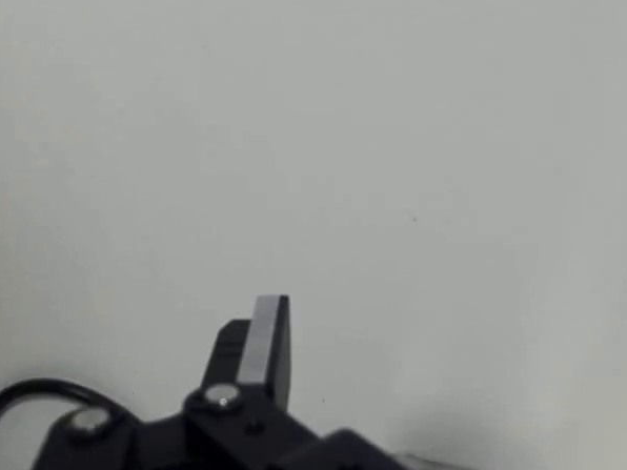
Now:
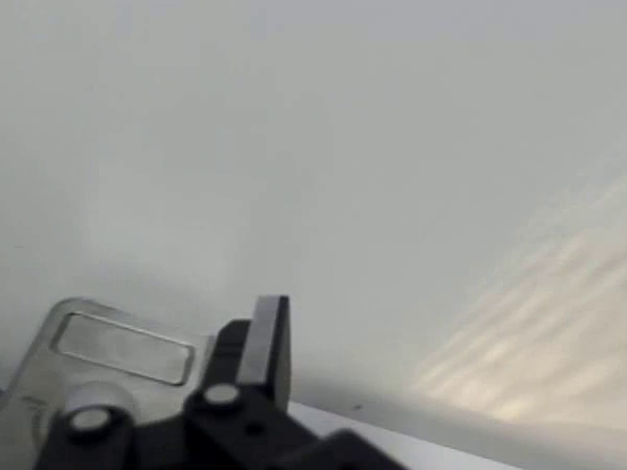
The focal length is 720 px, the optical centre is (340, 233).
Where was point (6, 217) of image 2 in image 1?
[316, 368]
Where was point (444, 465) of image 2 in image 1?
out of view
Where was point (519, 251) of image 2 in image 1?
out of view
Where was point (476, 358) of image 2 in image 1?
out of view
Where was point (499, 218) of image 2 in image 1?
out of view
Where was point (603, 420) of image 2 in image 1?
out of view
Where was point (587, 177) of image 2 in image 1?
out of view
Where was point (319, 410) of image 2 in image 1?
out of view
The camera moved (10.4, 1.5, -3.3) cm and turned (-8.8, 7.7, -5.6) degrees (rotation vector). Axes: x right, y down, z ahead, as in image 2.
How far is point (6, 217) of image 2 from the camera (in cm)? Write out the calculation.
Same point in image 1: (316, 368)
Lens distortion: small
Corrected for the turn = (316, 368) rotated by (8.8, -7.7, 5.6) degrees = (212, 249)
Parallax in x = 212 - 6 = 206 px
Pixels from centre = 212 - 340 = -128 px
Depth = (focal length · move right - pixels from centre · move ahead) / parallax = (720 · 10.4 - (-128) · (-3.3)) / 206 = (7488 - 422.4) / 206 = 7065.6 / 206 = 34.3 cm
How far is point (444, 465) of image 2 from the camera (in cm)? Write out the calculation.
Same point in image 1: out of view, so can't triangulate
Depth ≈ 39.9 cm
